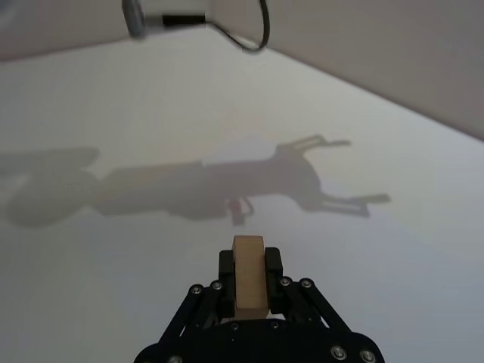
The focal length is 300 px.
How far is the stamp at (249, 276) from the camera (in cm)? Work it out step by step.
True size ≈ 1.6 cm
Opposite edges: (235, 277), (264, 276)
Apparent size = √((264 − 235)² + (277 − 276)²) = 29 px
Distance from the camera = focal length × true size / apparent size = 300 × 1.6 / 29 = 16.6 cm
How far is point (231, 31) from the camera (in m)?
0.641
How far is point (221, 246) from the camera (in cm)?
23.7
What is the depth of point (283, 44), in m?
0.538
